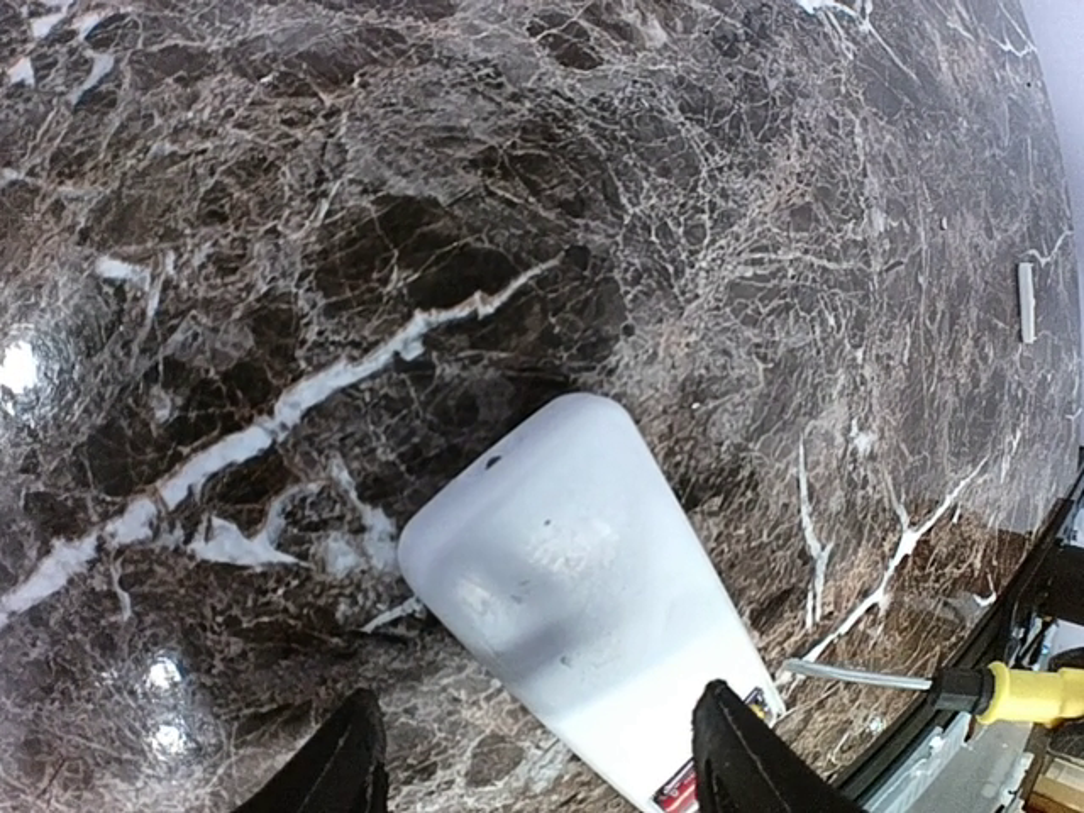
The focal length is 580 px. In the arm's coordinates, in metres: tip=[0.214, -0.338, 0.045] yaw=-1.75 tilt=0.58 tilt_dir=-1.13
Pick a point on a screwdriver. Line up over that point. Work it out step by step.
Screwdriver: pixel (995, 693)
Spot straight below the gripper: (506, 680)
Gap right in the picture ≈ 0.122 m
Gap up in the picture ≈ -0.031 m
Picture right, in the arm's axes = (cos(yaw), sin(yaw)) = (cos(-1.75), sin(-1.75)) = (-0.178, -0.984)
Picture up, in the arm's axes = (-sin(yaw), cos(yaw)) = (0.984, -0.178)
Move = gap right * picture right + gap up * picture up = 0.122 * (-0.178, -0.984) + (-0.031) * (0.984, -0.178) = (-0.052, -0.115) m
New position = tip + move = (0.214, -0.338) + (-0.052, -0.115) = (0.162, -0.453) m
Length of the move = sqrt((-0.052)^2 + (-0.115)^2) = 0.126 m
Lined up before the move (within 0.02 m)? 0.126 >= 0.02, so no
